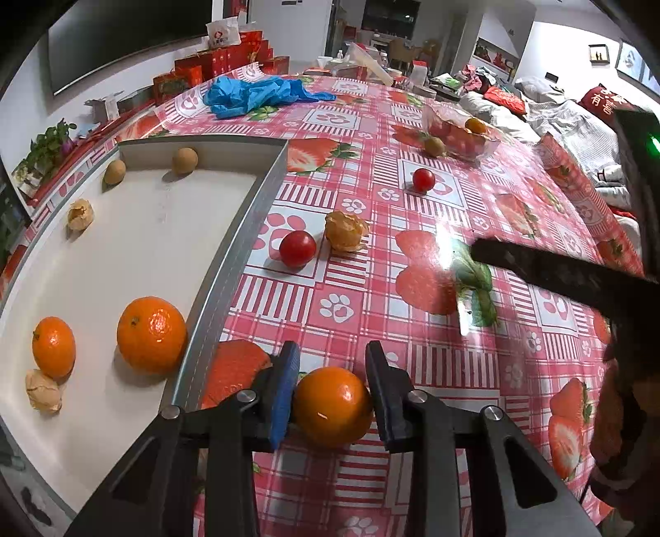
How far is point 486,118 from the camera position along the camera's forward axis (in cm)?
136.9

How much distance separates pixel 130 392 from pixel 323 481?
0.364 feet

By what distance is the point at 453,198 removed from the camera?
0.23 m

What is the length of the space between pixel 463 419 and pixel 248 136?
0.24m

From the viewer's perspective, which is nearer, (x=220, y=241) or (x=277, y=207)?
(x=220, y=241)

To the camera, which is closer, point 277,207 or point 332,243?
point 332,243

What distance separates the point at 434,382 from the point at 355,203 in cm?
14.8

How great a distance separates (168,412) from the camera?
2.46 inches

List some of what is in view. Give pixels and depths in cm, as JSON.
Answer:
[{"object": "tablecloth", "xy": [413, 289], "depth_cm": 16.1}, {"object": "mandarin", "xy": [332, 407], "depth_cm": 8.7}, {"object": "white tray", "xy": [248, 231], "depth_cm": 14.1}, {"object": "cherry tomato", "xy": [298, 249], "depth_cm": 14.7}, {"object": "husked fruit", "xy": [345, 231], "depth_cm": 15.3}, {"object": "small green-brown fruit", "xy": [434, 146], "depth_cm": 26.6}]

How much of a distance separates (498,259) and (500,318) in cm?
5.1

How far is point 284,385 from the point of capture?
0.287 ft

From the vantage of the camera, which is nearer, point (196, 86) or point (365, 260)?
point (365, 260)

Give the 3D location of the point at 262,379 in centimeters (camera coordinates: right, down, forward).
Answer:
(-2.7, 3.6, 8.9)

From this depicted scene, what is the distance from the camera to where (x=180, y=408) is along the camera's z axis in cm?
6.5

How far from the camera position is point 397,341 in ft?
0.46

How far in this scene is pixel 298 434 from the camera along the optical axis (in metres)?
0.11

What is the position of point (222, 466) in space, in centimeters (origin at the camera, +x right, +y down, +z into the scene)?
(-2.7, 4.5, 4.6)

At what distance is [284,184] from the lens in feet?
0.68
